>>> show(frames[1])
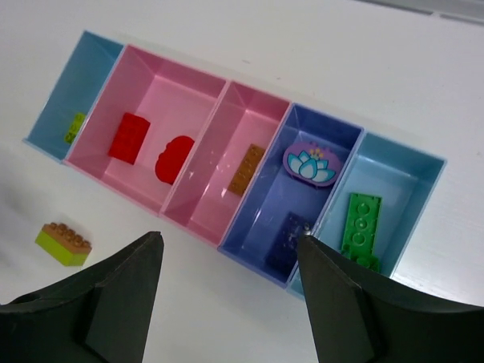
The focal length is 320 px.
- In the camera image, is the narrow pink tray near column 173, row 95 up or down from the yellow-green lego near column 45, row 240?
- Up.
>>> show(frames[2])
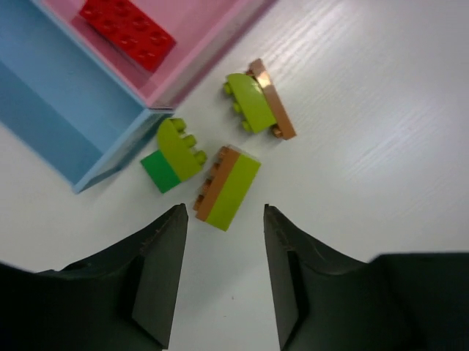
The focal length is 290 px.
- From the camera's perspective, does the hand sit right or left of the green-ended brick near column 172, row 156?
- Right.
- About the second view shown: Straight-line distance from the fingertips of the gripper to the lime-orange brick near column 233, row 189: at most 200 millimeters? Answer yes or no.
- Yes.
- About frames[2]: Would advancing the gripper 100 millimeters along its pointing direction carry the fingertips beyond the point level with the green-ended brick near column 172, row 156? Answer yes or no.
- Yes.
